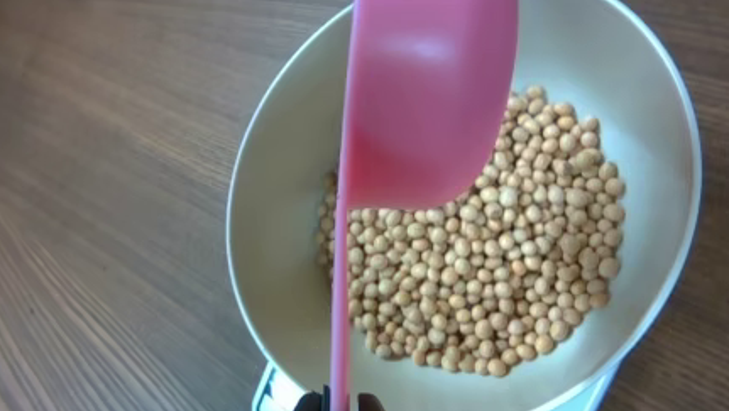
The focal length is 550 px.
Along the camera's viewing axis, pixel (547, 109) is 23 cm out.
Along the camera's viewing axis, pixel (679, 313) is 23 cm out.
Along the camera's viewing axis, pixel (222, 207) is 37 cm out.
